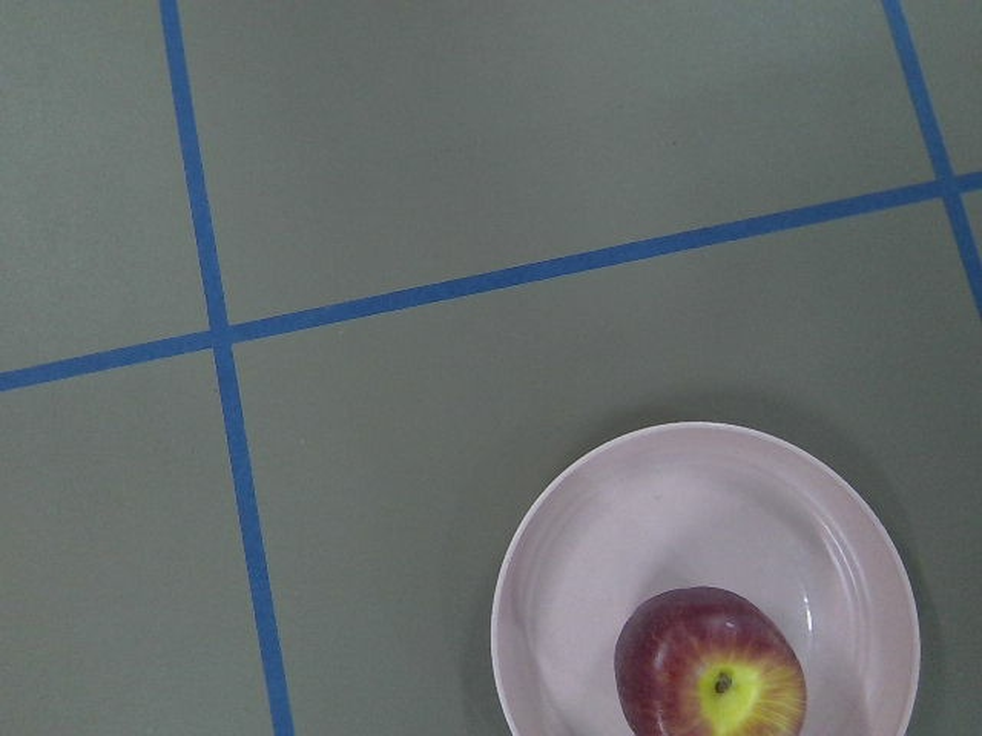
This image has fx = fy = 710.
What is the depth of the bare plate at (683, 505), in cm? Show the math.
Real span ≈ 19.3 cm
Edge pixels: (497, 579), (907, 579)
Span in pixels = 907 − 497 = 410 px
Distance = focal length × real span ÷ span in pixels = 710 × 19.3 ÷ 410 = 33.4 cm
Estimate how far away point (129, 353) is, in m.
0.379
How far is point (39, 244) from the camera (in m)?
0.388
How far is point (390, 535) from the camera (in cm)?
36.6
